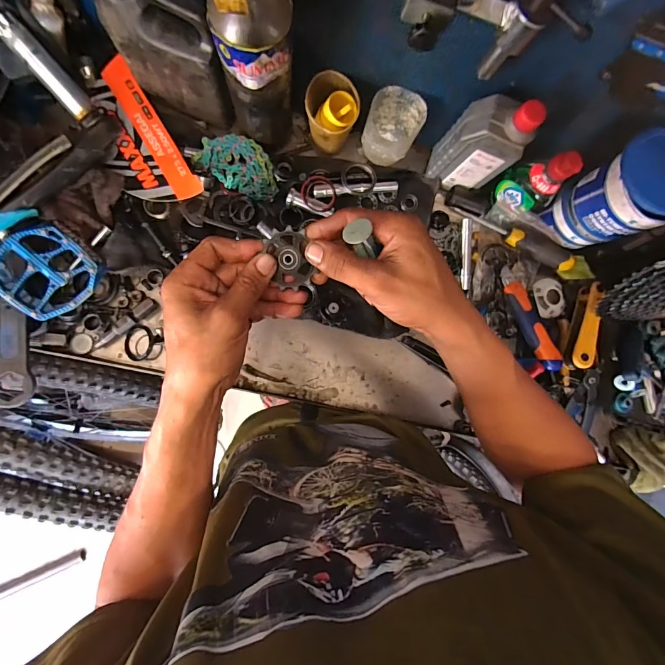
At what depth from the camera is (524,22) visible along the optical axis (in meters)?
0.338

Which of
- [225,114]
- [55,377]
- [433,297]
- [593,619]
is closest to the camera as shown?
[593,619]

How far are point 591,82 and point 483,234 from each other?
0.216m

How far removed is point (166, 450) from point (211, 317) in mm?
116

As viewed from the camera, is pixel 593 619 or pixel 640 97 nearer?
pixel 593 619

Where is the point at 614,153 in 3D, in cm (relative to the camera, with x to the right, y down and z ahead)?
(35.1, -22.2, 46.7)

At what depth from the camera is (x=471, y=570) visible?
211 mm

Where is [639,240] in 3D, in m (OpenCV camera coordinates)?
(0.447, -0.134, 0.547)

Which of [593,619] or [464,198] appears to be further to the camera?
[464,198]

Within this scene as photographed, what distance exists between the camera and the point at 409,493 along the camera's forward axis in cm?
29.8

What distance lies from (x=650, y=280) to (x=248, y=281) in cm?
48.1

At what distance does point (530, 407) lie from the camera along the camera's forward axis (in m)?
0.327

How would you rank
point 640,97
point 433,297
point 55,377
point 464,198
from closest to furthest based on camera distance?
1. point 433,297
2. point 640,97
3. point 464,198
4. point 55,377

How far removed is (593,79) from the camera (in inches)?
16.28

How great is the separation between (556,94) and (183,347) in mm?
512

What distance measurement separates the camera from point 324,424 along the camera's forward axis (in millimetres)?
466

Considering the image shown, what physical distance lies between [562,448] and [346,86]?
0.478 meters

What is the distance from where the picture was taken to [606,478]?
0.320m

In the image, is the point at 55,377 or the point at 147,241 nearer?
the point at 147,241

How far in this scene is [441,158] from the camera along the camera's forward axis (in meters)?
0.526

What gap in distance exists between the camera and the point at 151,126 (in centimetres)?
50.6

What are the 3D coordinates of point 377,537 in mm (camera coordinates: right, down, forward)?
(31, 139, 254)

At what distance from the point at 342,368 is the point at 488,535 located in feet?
1.085
